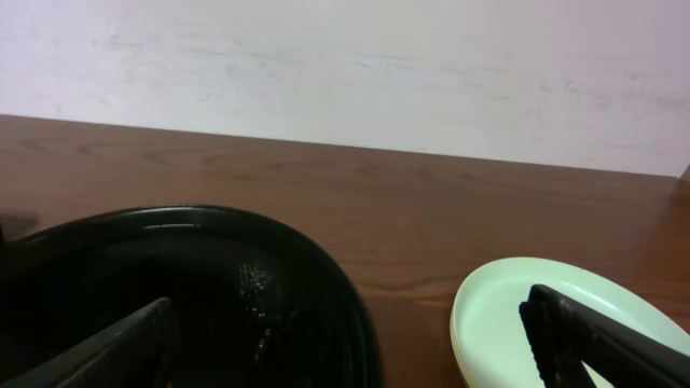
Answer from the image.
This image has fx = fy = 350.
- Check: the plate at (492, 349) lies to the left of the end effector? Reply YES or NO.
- NO
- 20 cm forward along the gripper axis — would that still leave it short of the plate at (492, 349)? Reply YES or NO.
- NO
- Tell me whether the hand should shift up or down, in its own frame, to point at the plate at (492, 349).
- down
